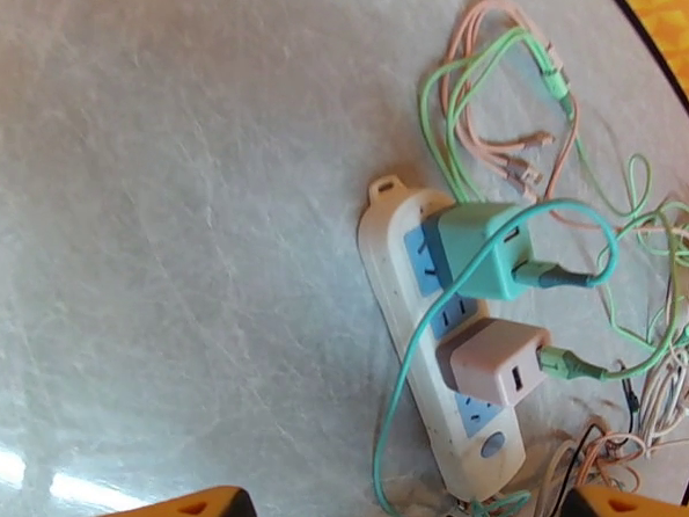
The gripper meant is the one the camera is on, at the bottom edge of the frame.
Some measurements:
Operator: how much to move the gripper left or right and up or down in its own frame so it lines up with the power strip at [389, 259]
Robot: Move the gripper 0.7 cm left and 2.1 cm down.
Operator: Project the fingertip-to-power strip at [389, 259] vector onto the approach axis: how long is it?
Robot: Looks like 14.8 cm.
